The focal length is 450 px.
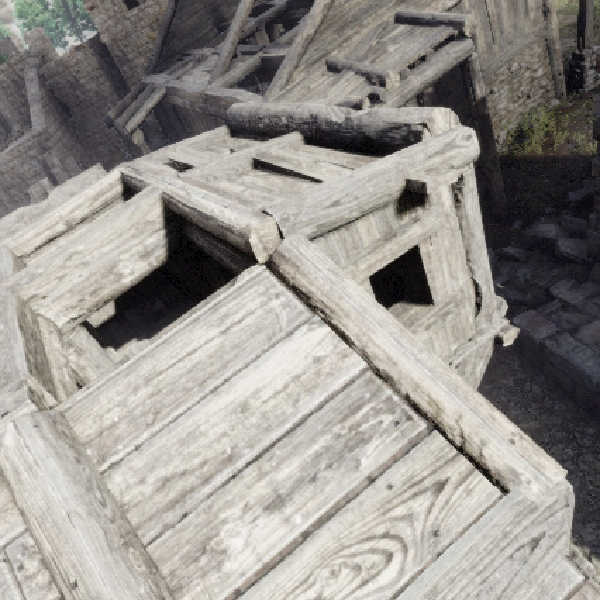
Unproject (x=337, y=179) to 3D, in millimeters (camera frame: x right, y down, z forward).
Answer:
(309, -1077, 4223)

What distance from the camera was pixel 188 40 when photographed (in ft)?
75.2

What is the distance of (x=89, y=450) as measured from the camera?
3.03 metres

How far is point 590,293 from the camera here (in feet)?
36.0

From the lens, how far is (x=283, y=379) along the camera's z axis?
10.8 feet

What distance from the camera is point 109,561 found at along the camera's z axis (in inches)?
96.4

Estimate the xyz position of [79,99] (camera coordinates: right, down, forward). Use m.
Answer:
(-15.38, -13.89, 30.44)

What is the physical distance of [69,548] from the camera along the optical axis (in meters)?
2.45

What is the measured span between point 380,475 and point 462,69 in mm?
11971

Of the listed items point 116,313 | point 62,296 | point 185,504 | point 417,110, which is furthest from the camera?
point 116,313

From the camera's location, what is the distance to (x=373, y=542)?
278 cm

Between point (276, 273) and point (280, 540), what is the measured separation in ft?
6.48

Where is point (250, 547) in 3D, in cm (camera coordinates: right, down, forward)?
(-32, 157, 275)

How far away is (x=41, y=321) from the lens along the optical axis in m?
4.91

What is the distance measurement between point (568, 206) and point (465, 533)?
13226 millimetres

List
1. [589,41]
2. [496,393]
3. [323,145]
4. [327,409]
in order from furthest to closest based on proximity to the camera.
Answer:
[589,41] → [496,393] → [323,145] → [327,409]

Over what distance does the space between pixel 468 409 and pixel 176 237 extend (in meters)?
4.06

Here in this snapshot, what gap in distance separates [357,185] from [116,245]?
9.92 ft

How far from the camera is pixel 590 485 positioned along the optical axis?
9.14 metres

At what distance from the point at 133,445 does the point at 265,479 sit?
98 cm

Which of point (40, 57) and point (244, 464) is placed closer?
point (244, 464)

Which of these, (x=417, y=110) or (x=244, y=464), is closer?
(x=244, y=464)

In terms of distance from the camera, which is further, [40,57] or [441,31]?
[40,57]
